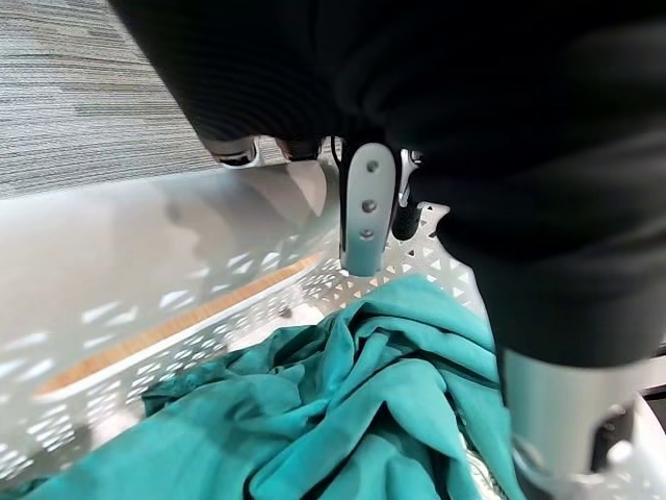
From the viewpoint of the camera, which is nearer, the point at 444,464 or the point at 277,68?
the point at 277,68

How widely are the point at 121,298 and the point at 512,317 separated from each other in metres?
0.086

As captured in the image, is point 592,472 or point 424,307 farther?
point 424,307

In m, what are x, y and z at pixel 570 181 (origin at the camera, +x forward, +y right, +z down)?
(0.048, 0.034, -0.013)

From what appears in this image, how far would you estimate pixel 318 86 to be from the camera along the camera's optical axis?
0.222 feet

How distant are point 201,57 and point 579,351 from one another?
90 mm

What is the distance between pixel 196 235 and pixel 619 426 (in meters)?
0.107

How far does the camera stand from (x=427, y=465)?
0.135 m

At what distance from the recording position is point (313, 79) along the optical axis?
66 millimetres

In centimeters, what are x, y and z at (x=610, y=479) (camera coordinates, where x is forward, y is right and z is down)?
(7.5, 6.3, 4.9)

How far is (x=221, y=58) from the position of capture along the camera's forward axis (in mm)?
63

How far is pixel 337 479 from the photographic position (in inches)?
4.97

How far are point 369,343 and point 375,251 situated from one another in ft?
0.217

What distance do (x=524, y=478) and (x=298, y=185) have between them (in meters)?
0.106

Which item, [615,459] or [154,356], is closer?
[615,459]

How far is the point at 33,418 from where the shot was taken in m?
0.097

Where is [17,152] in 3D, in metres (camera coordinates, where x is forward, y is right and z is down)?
(0.469, -0.469, -0.168)

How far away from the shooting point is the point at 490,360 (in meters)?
0.172

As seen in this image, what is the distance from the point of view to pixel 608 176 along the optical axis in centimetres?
4.6

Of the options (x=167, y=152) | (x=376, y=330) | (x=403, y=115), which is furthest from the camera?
(x=167, y=152)

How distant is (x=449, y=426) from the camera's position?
13.5 centimetres

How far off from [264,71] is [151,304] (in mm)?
62

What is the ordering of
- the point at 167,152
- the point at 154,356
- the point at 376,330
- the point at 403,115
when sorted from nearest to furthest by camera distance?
the point at 403,115
the point at 154,356
the point at 376,330
the point at 167,152
